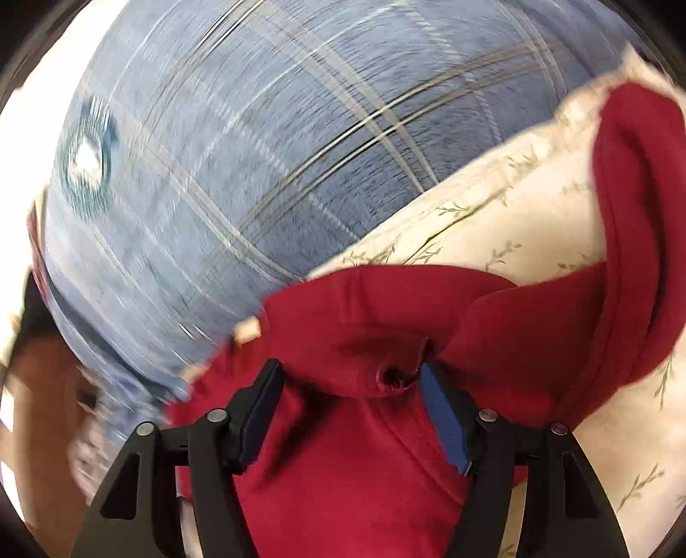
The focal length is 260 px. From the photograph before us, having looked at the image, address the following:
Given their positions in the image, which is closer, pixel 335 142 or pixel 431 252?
pixel 335 142

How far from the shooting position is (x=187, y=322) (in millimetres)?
247

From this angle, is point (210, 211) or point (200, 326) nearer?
point (210, 211)

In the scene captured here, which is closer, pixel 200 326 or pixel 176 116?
pixel 176 116

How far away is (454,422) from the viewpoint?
69 mm

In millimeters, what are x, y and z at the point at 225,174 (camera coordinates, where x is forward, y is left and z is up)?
(160, 87, 85)

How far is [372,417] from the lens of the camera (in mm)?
141

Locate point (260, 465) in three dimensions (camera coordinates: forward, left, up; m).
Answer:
(0.142, 0.058, -0.115)

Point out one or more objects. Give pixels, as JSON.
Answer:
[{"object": "red garment", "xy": [365, 326]}]

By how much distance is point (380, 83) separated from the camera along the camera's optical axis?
0.120m

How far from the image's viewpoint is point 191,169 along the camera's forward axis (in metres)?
0.157

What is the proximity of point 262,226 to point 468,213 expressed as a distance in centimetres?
14.9

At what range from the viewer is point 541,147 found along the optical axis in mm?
131

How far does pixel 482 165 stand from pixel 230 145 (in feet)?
0.570

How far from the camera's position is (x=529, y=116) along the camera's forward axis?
4.64 inches

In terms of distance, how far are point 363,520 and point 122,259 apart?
311 millimetres

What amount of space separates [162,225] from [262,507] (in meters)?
0.233

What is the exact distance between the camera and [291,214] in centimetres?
17.8
